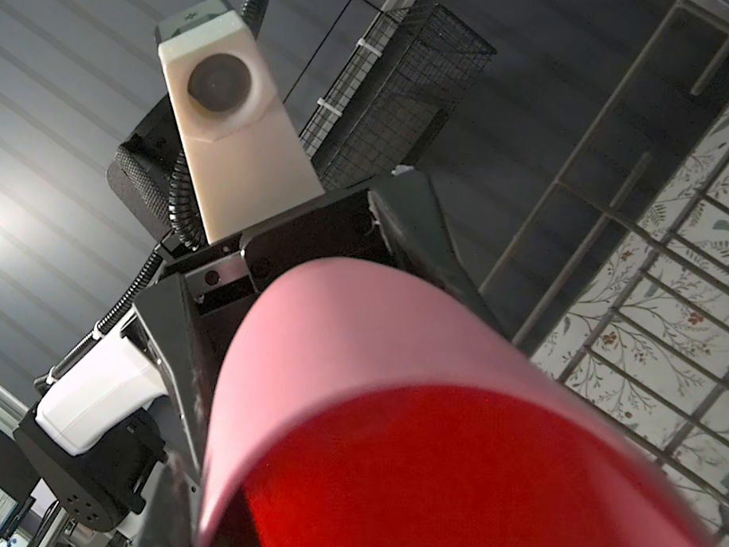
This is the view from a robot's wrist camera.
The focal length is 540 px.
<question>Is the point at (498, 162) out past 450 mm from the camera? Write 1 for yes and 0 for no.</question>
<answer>1</answer>
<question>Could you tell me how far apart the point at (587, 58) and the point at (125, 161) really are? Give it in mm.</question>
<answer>My estimate is 690 mm.</answer>
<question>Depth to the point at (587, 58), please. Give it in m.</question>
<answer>Looks like 0.778 m.</answer>
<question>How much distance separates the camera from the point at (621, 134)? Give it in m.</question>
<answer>About 0.808 m.</answer>
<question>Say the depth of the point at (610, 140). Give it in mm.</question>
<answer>Looks like 808 mm.</answer>
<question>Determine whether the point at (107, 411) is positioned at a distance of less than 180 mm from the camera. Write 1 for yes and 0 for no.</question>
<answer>0</answer>
